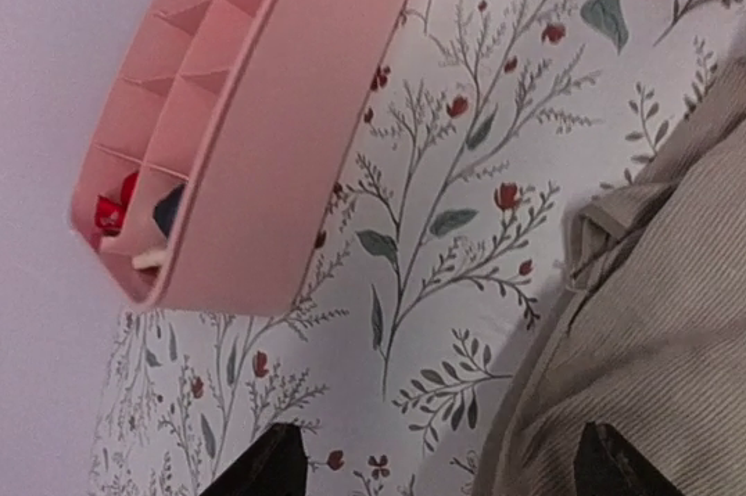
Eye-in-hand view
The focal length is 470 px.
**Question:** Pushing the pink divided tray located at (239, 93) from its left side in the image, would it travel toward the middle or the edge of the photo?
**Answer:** the middle

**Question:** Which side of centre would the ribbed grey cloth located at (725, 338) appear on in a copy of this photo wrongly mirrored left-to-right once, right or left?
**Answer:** left

